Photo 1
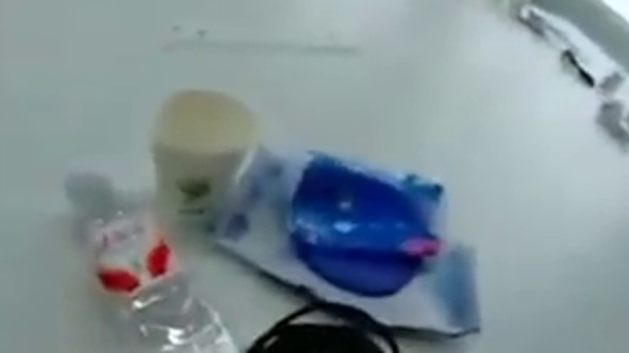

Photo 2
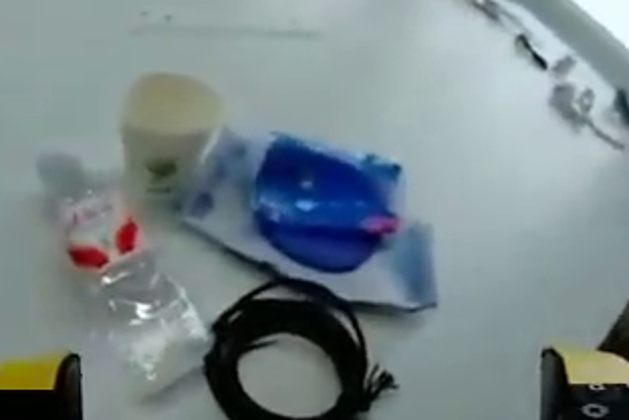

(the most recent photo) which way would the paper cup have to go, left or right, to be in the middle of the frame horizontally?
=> right
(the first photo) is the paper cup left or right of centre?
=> left
